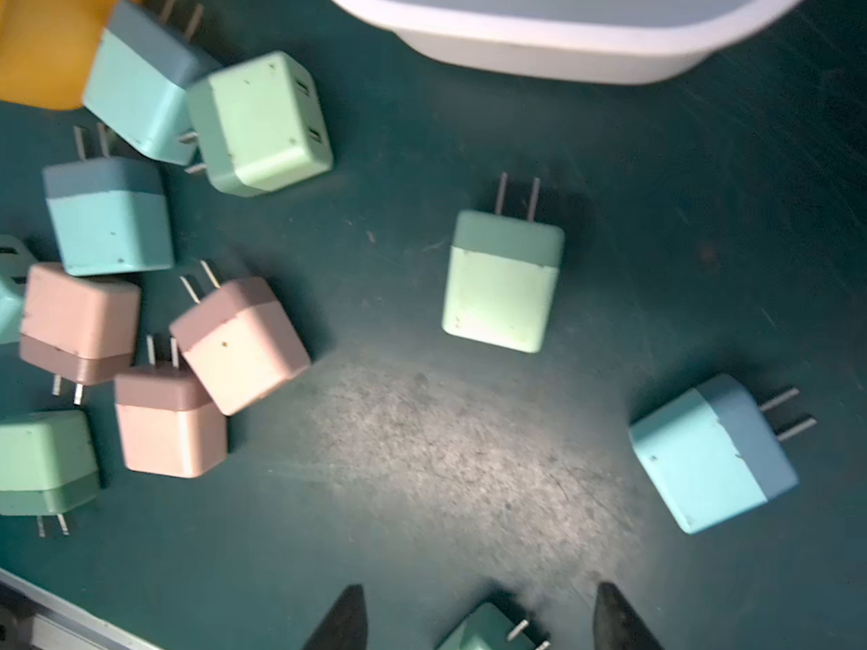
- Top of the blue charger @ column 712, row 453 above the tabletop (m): 0.03
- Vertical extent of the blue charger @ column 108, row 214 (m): 0.03
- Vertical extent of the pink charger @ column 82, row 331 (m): 0.03
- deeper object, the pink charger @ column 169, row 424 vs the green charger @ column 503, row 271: pink charger
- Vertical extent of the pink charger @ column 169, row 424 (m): 0.03
